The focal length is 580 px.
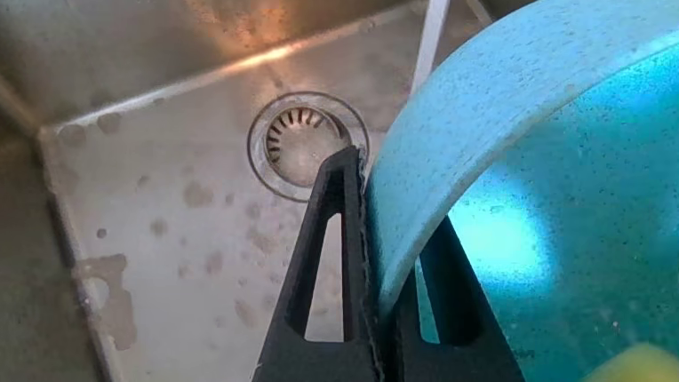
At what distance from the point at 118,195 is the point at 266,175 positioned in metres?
0.14

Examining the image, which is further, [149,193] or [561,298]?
[149,193]

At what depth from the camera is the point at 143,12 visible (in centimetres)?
45.0

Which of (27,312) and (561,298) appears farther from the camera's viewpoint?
(27,312)

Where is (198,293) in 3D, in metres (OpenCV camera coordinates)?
(-0.122, 0.089, 0.496)

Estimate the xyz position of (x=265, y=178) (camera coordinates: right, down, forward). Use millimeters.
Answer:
(-70, -12, 542)

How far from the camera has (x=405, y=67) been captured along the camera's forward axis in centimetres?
59.8

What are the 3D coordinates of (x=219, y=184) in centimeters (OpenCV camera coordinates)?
(-11.2, -0.6, 53.4)

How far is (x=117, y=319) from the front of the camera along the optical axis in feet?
1.57

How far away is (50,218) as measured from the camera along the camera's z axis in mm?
473

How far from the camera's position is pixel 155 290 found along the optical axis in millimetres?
491

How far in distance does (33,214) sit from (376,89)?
336mm

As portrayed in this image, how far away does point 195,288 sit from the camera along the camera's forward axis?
1.632 ft

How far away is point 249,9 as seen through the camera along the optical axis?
50.6cm

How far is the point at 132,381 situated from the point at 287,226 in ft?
0.61

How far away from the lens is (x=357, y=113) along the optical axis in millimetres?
575

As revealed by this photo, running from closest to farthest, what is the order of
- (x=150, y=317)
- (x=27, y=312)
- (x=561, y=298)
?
(x=561, y=298) → (x=27, y=312) → (x=150, y=317)

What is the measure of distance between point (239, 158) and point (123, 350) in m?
0.20

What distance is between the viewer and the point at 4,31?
404 millimetres

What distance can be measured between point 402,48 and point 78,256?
0.37 metres

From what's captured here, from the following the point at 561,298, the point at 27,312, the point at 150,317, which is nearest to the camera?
the point at 561,298

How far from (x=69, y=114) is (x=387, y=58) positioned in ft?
1.03

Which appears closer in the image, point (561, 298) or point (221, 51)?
point (561, 298)
